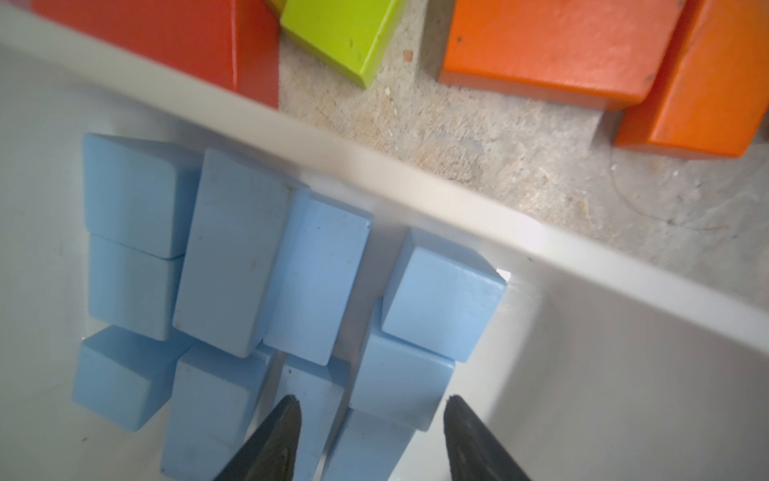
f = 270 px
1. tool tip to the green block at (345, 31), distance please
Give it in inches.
Distance is 4.5 in.
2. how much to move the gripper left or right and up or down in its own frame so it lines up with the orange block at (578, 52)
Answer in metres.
The gripper should go 0.060 m right and 0.102 m up.
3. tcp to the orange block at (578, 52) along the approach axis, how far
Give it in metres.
Approx. 0.032 m.
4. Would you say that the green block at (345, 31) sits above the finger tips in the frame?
Yes.
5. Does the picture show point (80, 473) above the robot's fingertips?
No.
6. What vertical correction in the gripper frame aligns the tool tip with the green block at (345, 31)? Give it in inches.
The up/down move of the end effector in its own frame that lines it up with the green block at (345, 31) is 4.2 in up.
